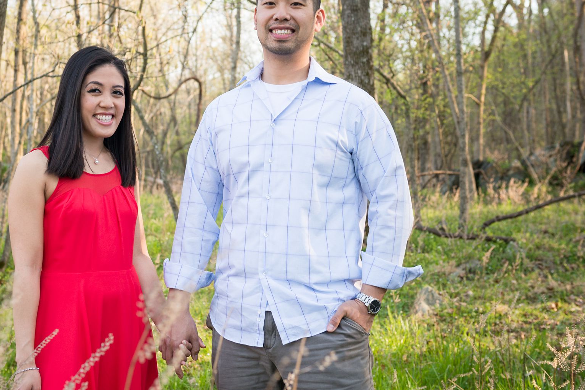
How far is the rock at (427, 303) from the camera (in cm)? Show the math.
Edge pixels: (413, 314), (436, 291)
Real size ≈ 31.0 cm
Size in the image = √((436 - 413)² + (314 - 291)²) = 33 px
Focal length ≈ 570 px
Depth = focal length × real size / size in the image = 570 × 31.0 / 33 = 535.5 cm
